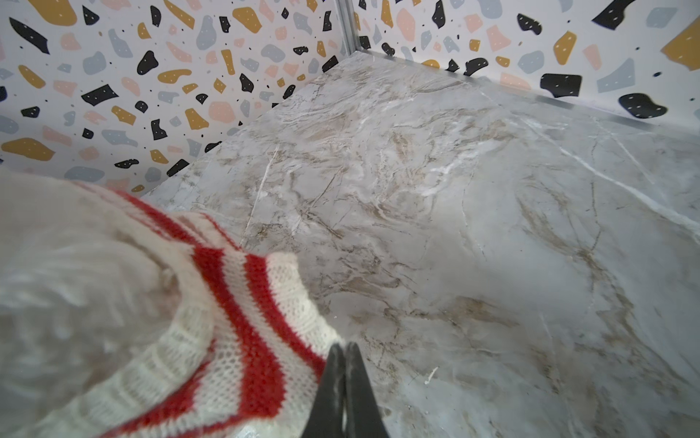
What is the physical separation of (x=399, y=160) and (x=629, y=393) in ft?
1.07

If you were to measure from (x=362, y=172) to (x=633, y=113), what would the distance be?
0.39 meters

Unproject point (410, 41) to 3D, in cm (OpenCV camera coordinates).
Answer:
(15.3, -38.0, 57.2)

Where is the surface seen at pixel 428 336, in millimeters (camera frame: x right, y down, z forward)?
(85, 113, 247)

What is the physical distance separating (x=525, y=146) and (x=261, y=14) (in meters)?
0.62

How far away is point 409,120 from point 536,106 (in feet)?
0.63

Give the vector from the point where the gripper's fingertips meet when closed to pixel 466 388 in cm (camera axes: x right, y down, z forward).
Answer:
(10.9, 9.1, 12.3)

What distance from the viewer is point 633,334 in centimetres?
20.7

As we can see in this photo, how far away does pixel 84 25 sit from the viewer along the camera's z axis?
44.4cm

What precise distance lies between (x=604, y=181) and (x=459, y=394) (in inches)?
11.14

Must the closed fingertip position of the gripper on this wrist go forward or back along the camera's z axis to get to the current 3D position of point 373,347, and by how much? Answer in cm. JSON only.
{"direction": "forward", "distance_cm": 16.1}

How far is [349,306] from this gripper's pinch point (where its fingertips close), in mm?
198

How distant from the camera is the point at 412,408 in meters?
0.22

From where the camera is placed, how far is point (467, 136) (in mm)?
388

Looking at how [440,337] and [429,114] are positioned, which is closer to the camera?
[440,337]

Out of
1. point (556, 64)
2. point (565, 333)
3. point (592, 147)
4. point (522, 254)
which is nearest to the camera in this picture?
point (565, 333)

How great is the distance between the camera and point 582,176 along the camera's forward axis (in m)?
0.30

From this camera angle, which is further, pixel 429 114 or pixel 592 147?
pixel 429 114

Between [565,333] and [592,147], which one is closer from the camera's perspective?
[565,333]

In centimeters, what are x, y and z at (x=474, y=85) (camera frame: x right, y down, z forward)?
(24.2, -22.8, 45.7)

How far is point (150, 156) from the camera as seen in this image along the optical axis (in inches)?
23.32

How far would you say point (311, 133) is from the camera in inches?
20.30

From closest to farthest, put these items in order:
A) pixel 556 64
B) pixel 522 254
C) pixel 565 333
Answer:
pixel 565 333 < pixel 522 254 < pixel 556 64

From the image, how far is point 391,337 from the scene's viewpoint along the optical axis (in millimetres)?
256

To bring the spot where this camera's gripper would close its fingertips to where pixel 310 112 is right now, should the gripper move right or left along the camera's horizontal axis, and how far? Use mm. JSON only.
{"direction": "left", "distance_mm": 78}

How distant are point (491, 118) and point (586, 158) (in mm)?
135

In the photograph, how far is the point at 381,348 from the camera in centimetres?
25.2
